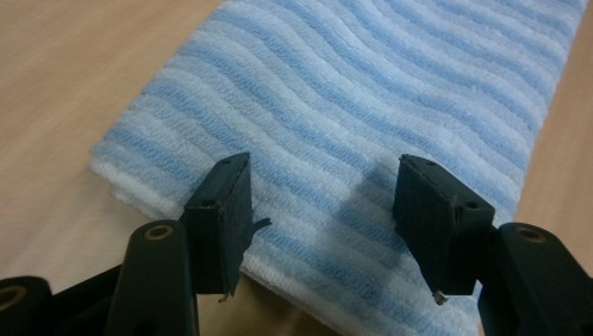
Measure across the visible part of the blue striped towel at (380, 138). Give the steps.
Actual size ≈ 14.6 cm
Endpoints: (167, 66), (521, 186)
Size in pixels = √((521 − 167)² + (186 − 66)²) = 374 px
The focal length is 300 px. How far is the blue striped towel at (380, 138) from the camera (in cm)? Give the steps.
Distance from the camera = focal length × actual size / size in pixels = 300 × 14.6 / 374 = 11.7 cm
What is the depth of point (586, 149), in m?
0.149
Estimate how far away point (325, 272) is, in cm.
9.2
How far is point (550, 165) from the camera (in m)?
0.142
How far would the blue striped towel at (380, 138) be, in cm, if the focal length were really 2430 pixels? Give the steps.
Distance from the camera = focal length × actual size / size in pixels = 2430 × 14.6 / 374 = 94.9 cm
